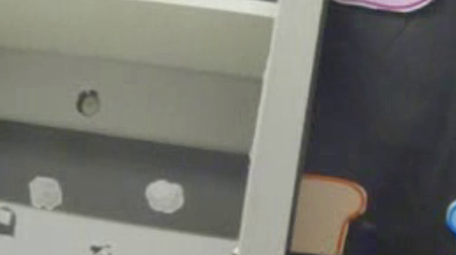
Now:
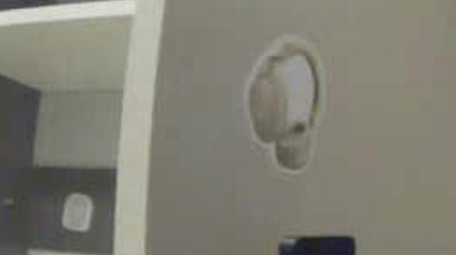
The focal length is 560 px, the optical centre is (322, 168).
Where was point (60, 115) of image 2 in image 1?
out of view
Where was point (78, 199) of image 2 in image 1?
out of view
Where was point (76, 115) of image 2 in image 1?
out of view
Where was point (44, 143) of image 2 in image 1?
out of view
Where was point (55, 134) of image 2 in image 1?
out of view
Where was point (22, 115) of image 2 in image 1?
out of view
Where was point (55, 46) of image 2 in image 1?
out of view
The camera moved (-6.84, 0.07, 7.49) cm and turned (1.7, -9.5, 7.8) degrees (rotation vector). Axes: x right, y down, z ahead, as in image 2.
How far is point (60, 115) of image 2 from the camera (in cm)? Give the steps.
Match in image 1: out of view, so can't triangulate
Depth ≈ 67.4 cm
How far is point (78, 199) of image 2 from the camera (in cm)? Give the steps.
Match in image 1: out of view, so can't triangulate
Depth ≈ 66.9 cm
